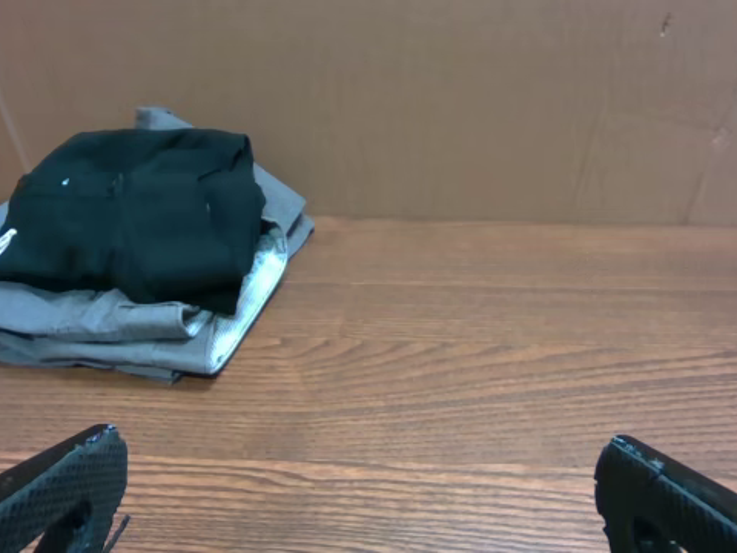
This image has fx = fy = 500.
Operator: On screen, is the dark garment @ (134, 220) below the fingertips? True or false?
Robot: False.
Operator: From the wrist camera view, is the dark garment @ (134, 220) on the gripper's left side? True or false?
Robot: True.
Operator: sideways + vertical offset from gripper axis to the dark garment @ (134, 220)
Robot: 17.4 centimeters left and 5.4 centimeters down.
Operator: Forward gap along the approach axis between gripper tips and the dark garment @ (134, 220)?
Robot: 28.4 centimeters.
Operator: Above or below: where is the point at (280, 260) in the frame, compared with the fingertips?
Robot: Above.
